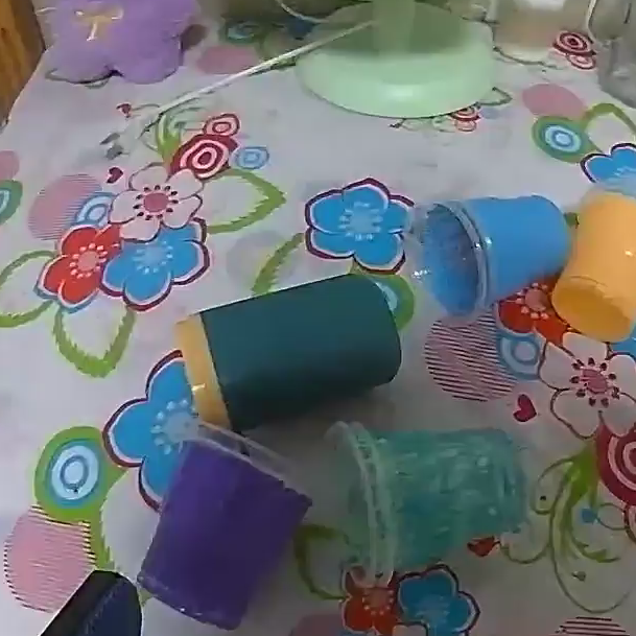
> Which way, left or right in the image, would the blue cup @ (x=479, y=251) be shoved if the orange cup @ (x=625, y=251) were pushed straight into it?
Left
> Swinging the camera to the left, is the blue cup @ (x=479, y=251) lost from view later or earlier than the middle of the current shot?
Earlier
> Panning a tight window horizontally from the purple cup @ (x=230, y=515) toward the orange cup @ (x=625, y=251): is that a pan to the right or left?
Right
